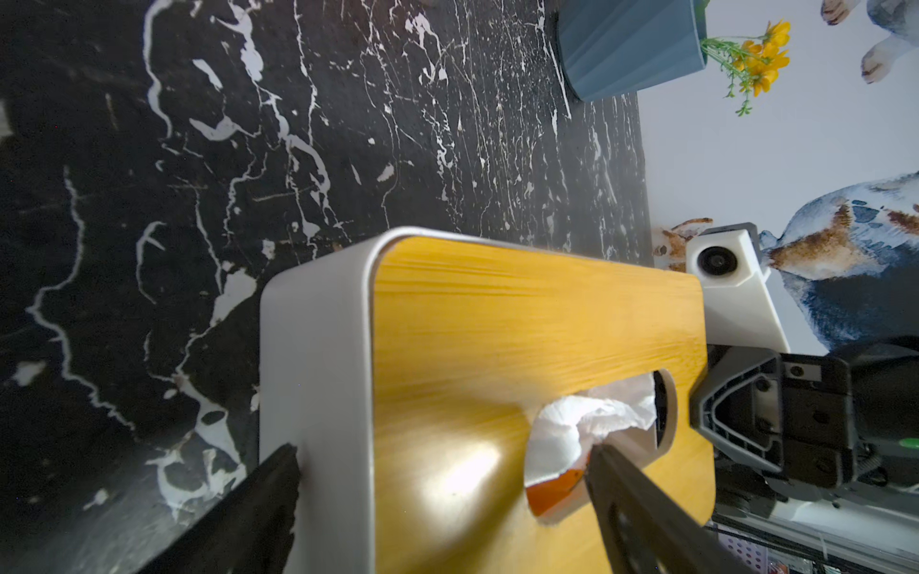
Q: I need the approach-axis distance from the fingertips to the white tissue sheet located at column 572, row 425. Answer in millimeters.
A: 19 mm.
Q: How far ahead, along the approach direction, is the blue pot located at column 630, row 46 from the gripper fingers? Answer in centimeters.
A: 31.3 cm.
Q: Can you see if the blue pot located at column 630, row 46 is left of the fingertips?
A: Nope.
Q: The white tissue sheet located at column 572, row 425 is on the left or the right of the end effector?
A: Right.
